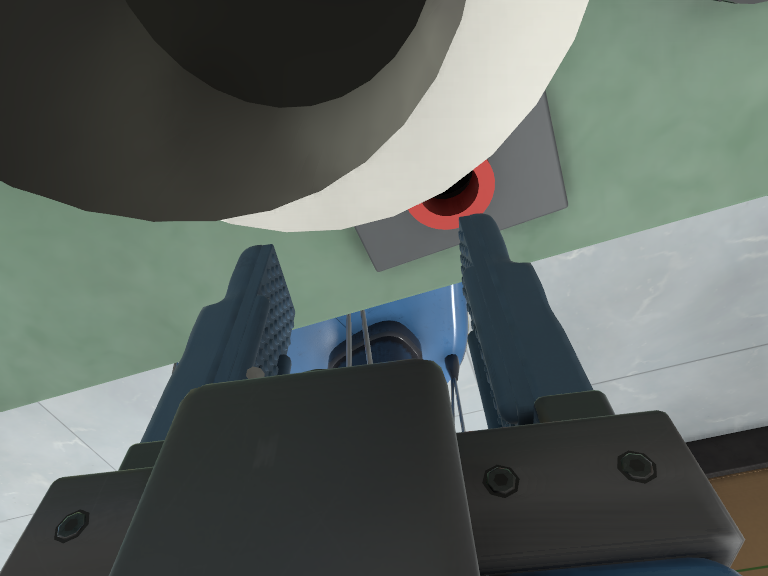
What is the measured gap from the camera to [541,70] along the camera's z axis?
30 mm

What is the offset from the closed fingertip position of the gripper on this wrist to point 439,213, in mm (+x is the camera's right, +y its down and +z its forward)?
(27, -24, 47)

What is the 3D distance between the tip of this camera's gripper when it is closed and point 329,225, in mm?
122

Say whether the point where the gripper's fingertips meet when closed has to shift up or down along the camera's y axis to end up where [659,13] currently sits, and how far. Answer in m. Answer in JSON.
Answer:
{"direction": "up", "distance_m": 0.102}

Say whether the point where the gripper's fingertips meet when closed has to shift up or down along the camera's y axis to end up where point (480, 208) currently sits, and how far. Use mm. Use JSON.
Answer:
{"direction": "up", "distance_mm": 26}

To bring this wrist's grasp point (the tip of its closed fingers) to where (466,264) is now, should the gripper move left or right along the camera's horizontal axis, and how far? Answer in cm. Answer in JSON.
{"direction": "right", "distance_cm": 2.7}

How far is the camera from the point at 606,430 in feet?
0.228

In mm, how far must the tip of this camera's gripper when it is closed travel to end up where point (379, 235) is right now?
86

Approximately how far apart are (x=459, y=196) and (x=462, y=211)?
14 millimetres

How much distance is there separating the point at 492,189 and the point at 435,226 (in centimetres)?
2.8

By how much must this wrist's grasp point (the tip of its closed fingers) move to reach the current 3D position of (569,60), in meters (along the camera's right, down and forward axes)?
(0.081, -0.088, 0.047)

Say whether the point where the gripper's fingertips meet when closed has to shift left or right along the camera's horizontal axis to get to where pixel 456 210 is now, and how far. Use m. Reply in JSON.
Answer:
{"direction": "right", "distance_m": 0.034}

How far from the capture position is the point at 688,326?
1.268m

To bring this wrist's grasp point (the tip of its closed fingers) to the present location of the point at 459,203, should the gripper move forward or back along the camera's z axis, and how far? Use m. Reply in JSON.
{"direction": "forward", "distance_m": 0.052}

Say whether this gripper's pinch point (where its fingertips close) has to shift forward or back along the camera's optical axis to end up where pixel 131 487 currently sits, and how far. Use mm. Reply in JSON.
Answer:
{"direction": "back", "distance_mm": 84}

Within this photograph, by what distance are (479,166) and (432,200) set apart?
1.15 inches

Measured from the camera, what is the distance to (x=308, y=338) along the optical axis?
0.919m

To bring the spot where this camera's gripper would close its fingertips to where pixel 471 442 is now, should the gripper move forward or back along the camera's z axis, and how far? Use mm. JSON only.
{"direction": "back", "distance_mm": 87}

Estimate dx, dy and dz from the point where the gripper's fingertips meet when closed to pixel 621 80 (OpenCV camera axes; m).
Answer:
(0.106, -0.082, 0.052)

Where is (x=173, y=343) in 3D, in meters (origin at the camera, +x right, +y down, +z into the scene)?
(-0.127, 0.033, 0.295)
